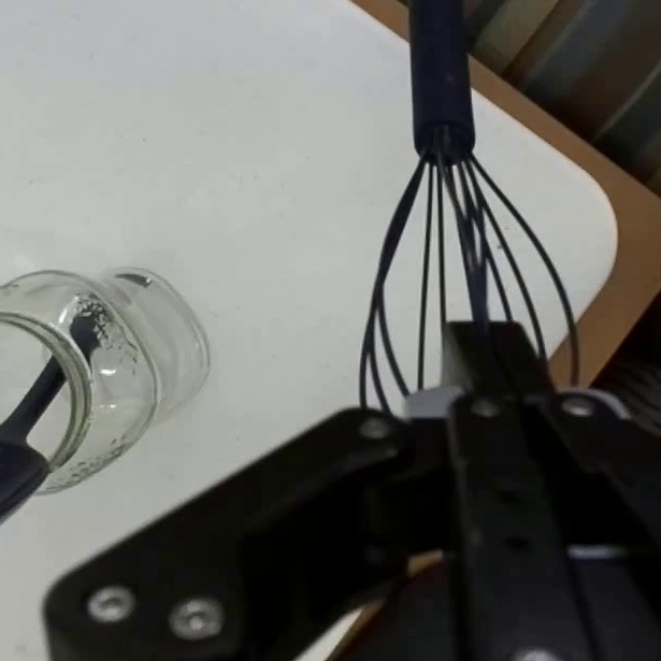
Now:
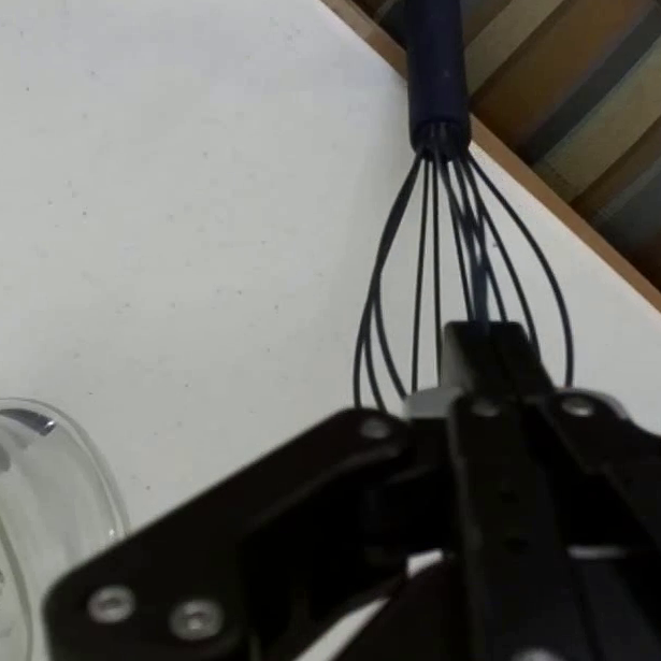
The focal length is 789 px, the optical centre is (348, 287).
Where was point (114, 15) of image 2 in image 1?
out of view
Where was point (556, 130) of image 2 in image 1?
[488, 10]
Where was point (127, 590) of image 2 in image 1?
on the gripper
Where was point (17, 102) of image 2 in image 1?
[85, 67]
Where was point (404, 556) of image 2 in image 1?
on the gripper
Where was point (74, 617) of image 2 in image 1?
on the gripper
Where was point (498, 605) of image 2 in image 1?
on the gripper
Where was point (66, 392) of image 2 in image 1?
[155, 260]
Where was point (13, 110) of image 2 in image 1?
[83, 73]
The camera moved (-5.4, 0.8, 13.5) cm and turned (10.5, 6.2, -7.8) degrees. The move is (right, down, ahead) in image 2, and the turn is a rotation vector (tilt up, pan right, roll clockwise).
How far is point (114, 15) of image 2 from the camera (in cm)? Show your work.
In image 1: out of view, so can't triangulate
Estimated depth ~ 32.2 cm
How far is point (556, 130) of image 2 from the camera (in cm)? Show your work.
In image 1: (488, 10)
Lens distortion: small
With the camera's turn undone = (488, 10) rotated by (-10.5, -6.2, 7.8) degrees = (422, 181)
Shift in x = 422 - 556 = -134 px
Pixels from centre = 422 - 348 = 74 px
Depth = (focal length * move right - pixels from centre * move ahead) / shift = (789 * (-5.4) - 74 * 13.5) / (-134) = (-4260.6 - 999) / (-134) = -5259.6 / (-134) = 39.3 cm
